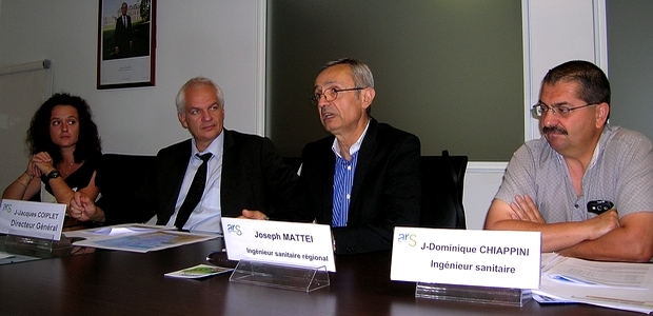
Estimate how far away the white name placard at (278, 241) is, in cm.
109.1
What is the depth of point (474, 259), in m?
0.935
